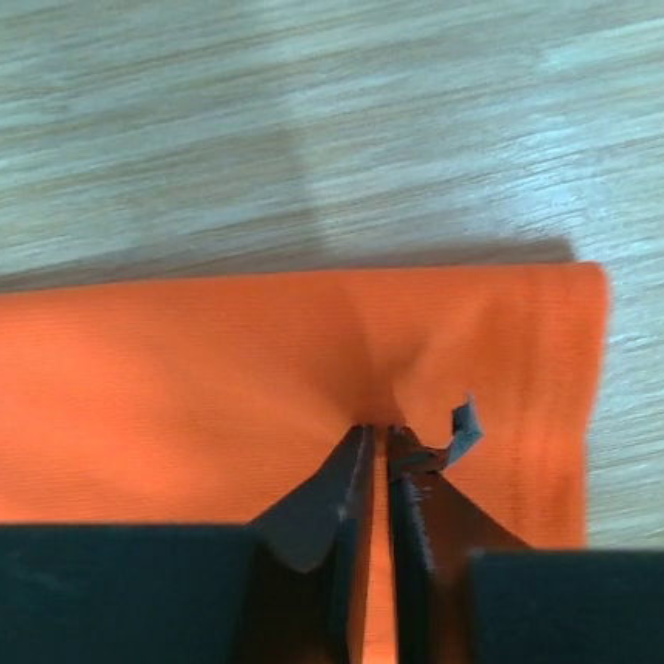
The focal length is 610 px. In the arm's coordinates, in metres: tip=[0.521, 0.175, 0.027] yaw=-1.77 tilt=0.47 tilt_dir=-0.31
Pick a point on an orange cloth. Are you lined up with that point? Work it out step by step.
Orange cloth: pixel (159, 400)
Spot straight below the gripper: (377, 430)
Offset right in the picture: about -0.051 m
Offset up in the picture: about 0.013 m
Picture right, in the arm's axes = (cos(yaw), sin(yaw)) = (cos(-1.77), sin(-1.77)) = (-0.198, -0.980)
Picture up, in the arm's axes = (-sin(yaw), cos(yaw)) = (0.980, -0.198)
Move = offset right * picture right + offset up * picture up = -0.051 * (-0.198, -0.980) + 0.013 * (0.980, -0.198) = (0.023, 0.047) m
Target = tip + move = (0.521, 0.175) + (0.023, 0.047) = (0.544, 0.222) m
Distance to move = sqrt(0.023^2 + 0.047^2) = 0.052 m
Lined up (within 0.02 m)? 0.052 >= 0.02, so no
